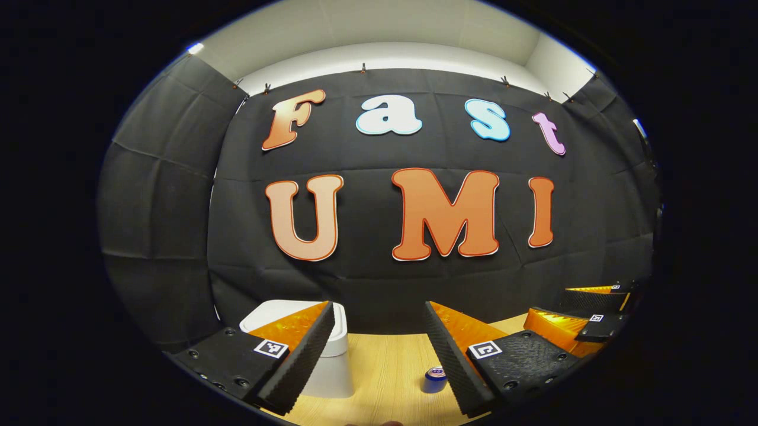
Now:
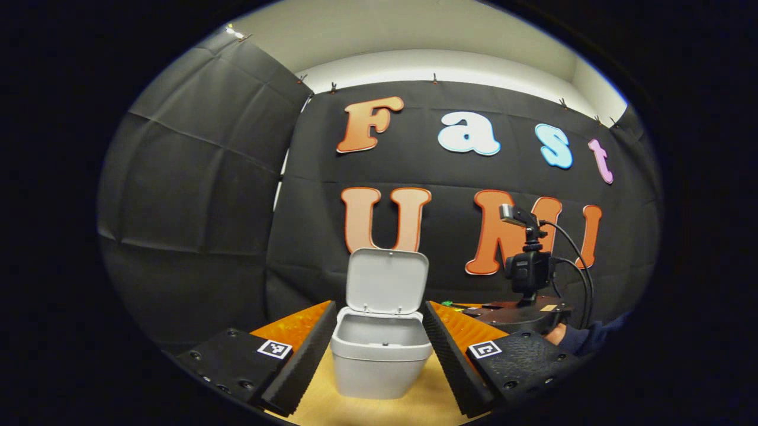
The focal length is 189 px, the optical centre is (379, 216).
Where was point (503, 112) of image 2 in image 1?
[430, 91]
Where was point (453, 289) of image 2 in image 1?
[383, 277]
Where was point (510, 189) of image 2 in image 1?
[434, 165]
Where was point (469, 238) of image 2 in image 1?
[391, 221]
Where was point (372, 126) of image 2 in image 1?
[293, 121]
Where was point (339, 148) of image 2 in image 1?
[263, 146]
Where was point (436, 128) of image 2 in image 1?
[355, 114]
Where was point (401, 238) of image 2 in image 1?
[320, 227]
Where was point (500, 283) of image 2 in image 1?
[435, 268]
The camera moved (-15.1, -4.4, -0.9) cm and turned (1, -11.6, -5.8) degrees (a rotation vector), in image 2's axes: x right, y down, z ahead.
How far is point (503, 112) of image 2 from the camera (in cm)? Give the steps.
In image 1: (430, 91)
Lens distortion: too large to triangulate
Depth ≈ 58.5 cm
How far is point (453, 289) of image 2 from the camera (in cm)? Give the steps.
In image 1: (383, 277)
Lens distortion: too large to triangulate
Depth ≈ 59.1 cm
